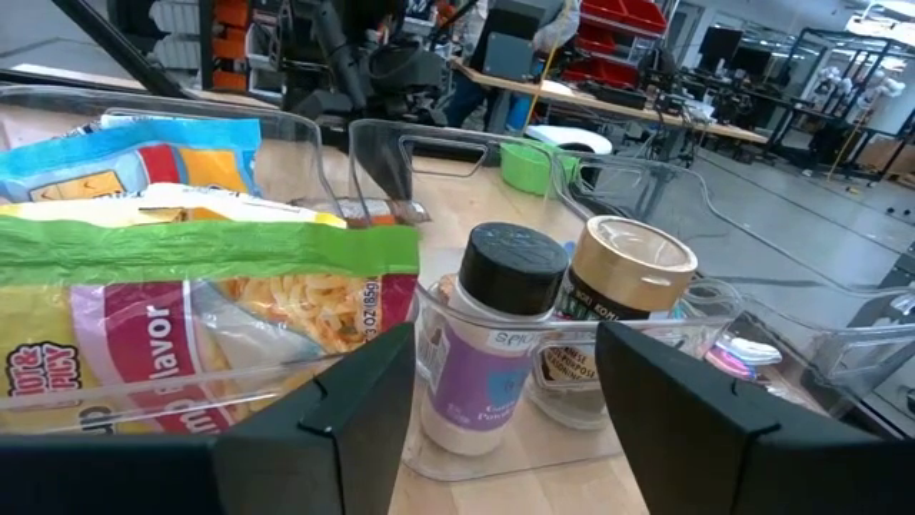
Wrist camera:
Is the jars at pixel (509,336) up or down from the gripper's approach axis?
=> down
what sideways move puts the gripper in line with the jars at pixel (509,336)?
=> 0.4 in right
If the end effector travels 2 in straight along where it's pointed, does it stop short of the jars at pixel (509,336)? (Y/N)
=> Y
